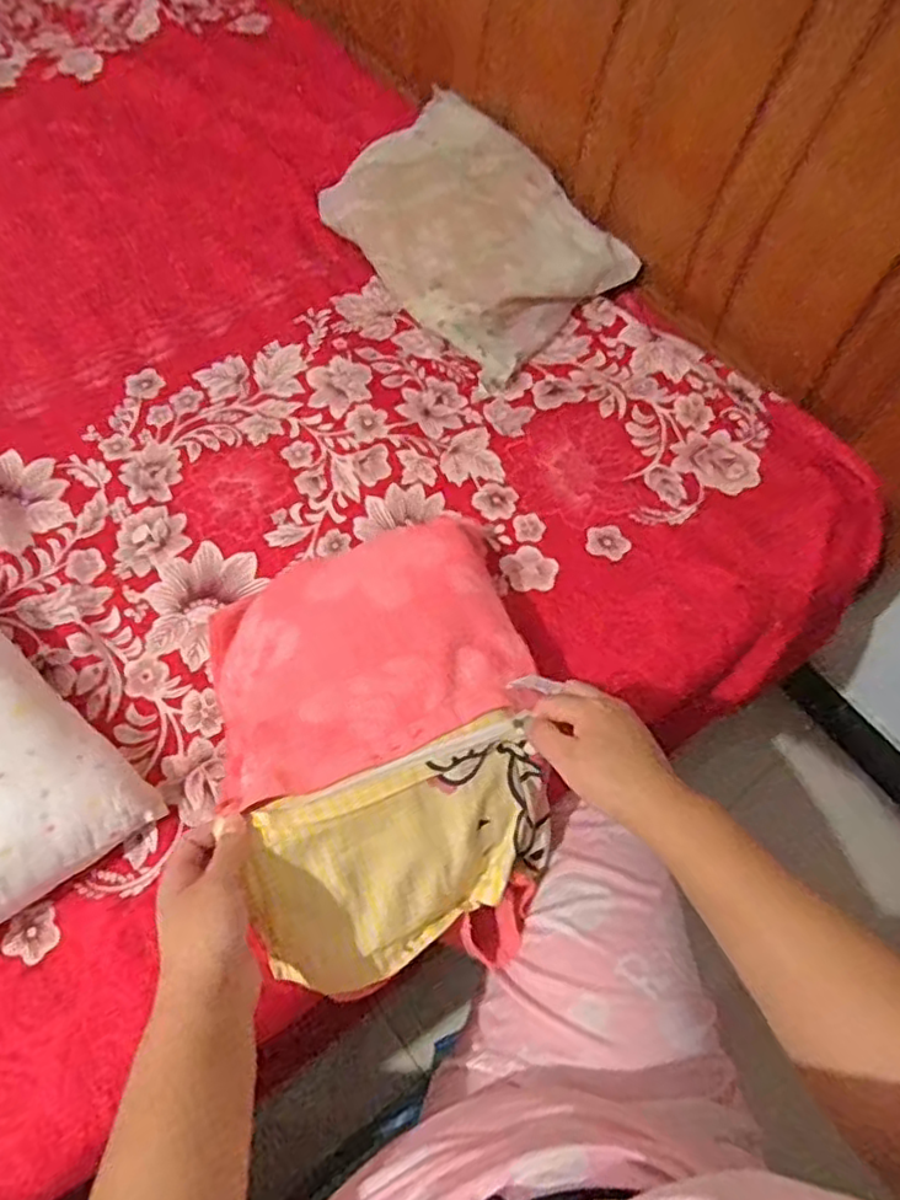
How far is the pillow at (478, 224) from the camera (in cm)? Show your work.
Opposite edges: (372, 142), (560, 330)
Real span: about 32.4 cm
Span in the image = sqrt((560 - 372)^2 + (330 - 142)^2) = 266 px
Focal length: about 750 px
Distance from the camera = focal length * real span / span in the image = 750 * 32.4 / 266 = 91.4 cm
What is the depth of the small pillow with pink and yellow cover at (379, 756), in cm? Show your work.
Opposite edges: (373, 539), (373, 993)
Real span: about 36.1 cm
Span in the image = 993 - 539 = 454 px
Distance from the camera = focal length * real span / span in the image = 750 * 36.1 / 454 = 59.6 cm
